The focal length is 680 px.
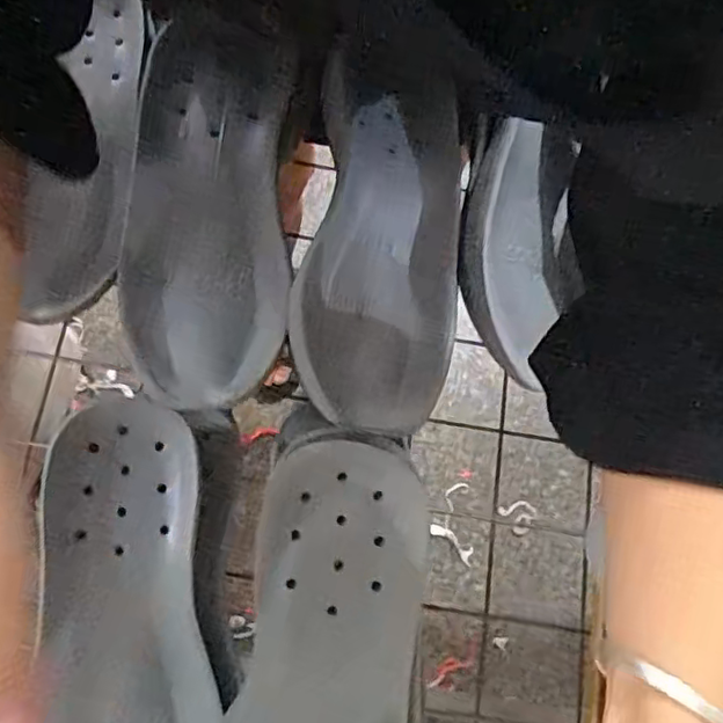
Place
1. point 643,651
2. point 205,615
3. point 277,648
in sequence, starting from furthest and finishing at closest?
point 205,615
point 277,648
point 643,651

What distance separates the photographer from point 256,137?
452 mm

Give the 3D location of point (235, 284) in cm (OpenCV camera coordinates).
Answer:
(-8.3, -5.1, 44.4)

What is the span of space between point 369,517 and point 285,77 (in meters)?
0.286

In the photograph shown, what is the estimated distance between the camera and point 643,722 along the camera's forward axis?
0.238m

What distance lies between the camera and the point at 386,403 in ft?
1.371

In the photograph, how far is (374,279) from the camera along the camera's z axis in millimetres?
448

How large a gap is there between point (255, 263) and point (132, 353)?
0.099 metres

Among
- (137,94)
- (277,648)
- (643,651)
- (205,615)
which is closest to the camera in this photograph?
(643,651)

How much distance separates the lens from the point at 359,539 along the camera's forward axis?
1.271 ft

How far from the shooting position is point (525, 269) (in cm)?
48.3

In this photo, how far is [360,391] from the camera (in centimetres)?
41.0

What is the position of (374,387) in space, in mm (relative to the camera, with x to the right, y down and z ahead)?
(7, 16, 417)

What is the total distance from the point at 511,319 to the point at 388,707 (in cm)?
25.3

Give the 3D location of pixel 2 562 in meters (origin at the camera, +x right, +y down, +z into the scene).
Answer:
(-0.128, 0.071, 0.235)

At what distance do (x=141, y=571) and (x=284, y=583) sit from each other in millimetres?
95

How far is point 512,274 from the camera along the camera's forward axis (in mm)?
476

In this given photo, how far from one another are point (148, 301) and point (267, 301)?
80 mm

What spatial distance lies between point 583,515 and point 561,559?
0.037m

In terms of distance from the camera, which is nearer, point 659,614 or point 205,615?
point 659,614

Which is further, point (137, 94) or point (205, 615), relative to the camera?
point (137, 94)

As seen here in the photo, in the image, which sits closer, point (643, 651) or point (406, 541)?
point (643, 651)

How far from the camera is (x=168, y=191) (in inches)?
17.78
